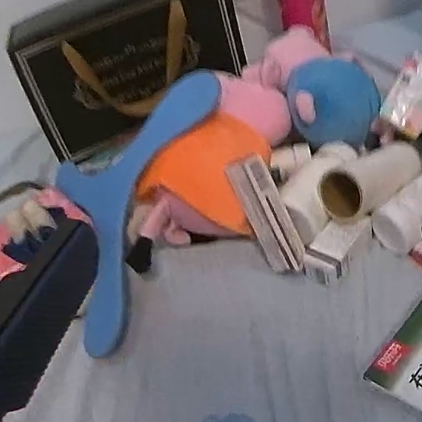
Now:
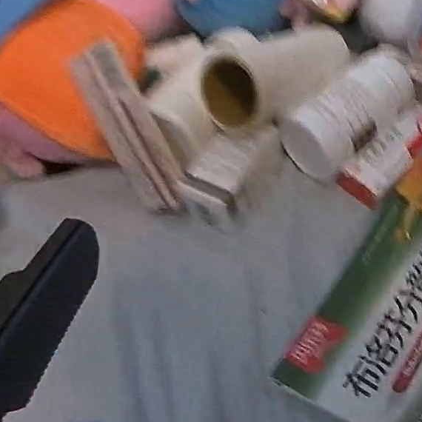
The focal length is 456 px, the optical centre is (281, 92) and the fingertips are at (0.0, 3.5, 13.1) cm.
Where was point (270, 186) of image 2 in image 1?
[364, 257]
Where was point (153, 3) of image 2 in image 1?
[276, 119]
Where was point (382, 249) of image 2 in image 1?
out of view
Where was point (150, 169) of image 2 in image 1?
[283, 244]
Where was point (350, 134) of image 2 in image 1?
[420, 223]
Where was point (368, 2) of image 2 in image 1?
out of view
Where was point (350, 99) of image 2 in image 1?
[421, 199]
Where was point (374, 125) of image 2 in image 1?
out of view
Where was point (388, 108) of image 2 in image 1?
out of view
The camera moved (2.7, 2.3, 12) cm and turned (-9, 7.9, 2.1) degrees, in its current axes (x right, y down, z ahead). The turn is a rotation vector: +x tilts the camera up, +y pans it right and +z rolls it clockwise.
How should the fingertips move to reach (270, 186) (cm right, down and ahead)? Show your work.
Same point in image 1: (364, 257)
Lens distortion: too large to triangulate
Depth ≈ 26.1 cm
Right of the camera = (x − centre x) × depth / focal length = (270 − 281) × 26.1 / 456 = -0.6 cm
Down from the camera = (y − centre y) × depth / focal length = (186 − 92) × 26.1 / 456 = 5.4 cm
From the fingertips = (right, down, depth) − fingertips = (-0.6, 5.4, 26.1) − (0.0, 3.5, 13.1) = (-0.6, 1.9, 13.0) cm
Between the fingers? no
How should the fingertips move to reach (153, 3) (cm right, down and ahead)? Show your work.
Same point in image 1: (276, 119)
Lens distortion: too large to triangulate
Depth ≈ 31.1 cm
Right of the camera ≈ -9.1 cm
Down from the camera ≈ -6.4 cm
From the fingertips = (right, down, depth) − fingertips = (-9.1, -6.4, 31.1) − (0.0, 3.5, 13.1) = (-9.1, -9.9, 18.0) cm
Between the fingers? no
